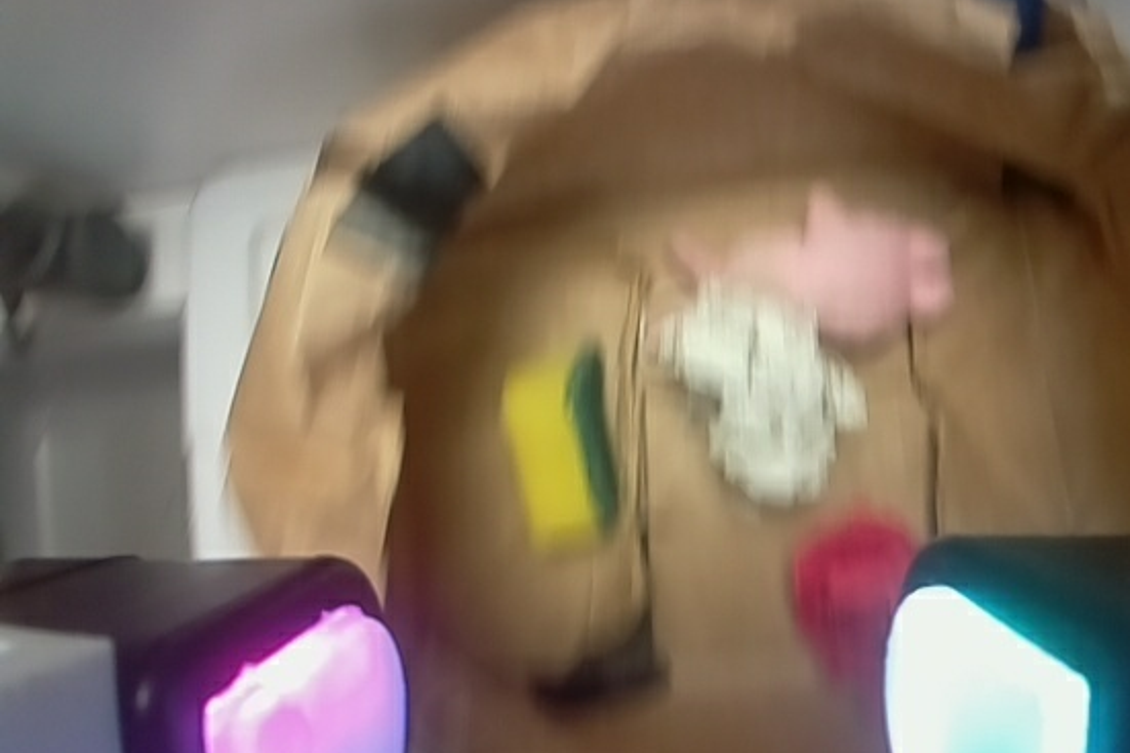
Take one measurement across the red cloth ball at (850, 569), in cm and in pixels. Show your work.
True span ≈ 5.6 cm
Endpoints: (824, 668), (868, 508)
Span in pixels = √((868 - 824)² + (668 - 508)²) = 166 px
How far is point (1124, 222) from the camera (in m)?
0.187
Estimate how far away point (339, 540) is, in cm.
14.3
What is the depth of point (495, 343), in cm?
24.7
